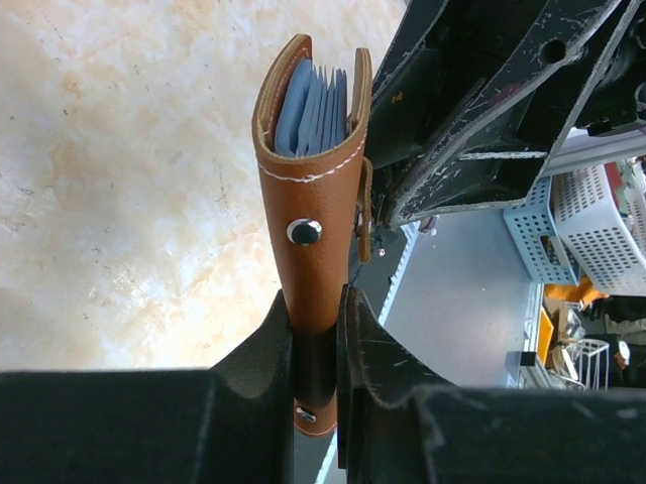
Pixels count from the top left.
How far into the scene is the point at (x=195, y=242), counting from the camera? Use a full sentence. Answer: From where the picture was taken, the point at (x=195, y=242) is about 31.1 cm away.
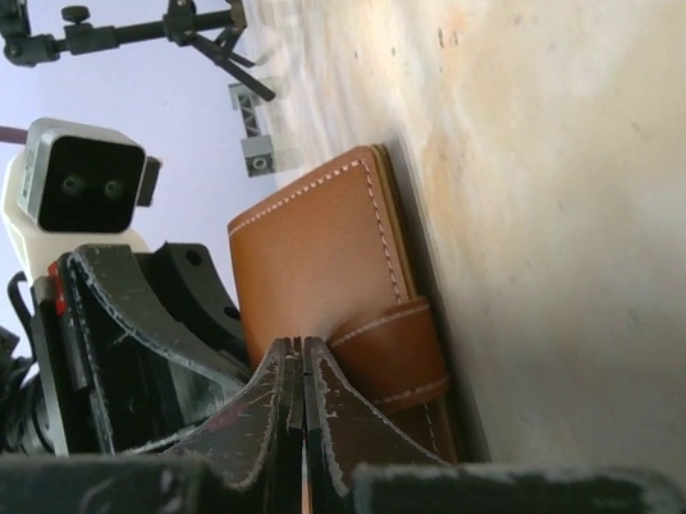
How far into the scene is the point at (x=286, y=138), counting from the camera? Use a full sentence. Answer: From where the picture was taken, the point at (x=286, y=138) is about 42.4 cm away.
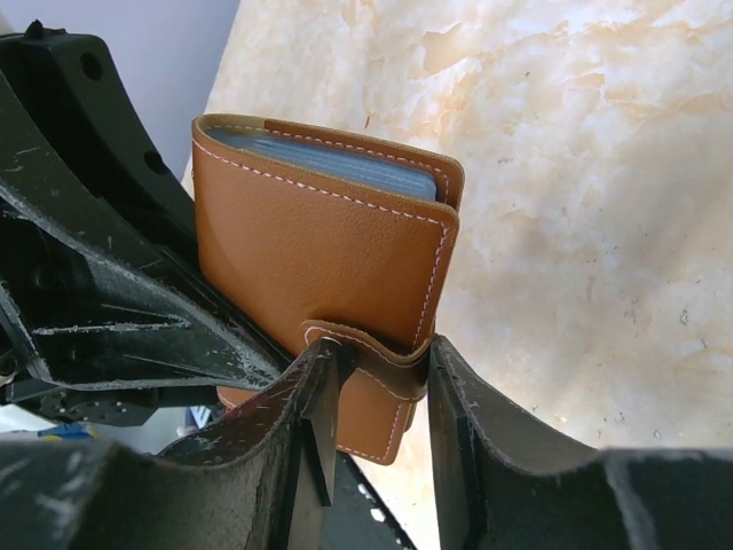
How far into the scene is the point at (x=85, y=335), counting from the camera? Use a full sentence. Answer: From where the picture was taken, the point at (x=85, y=335) is about 16.2 cm away.
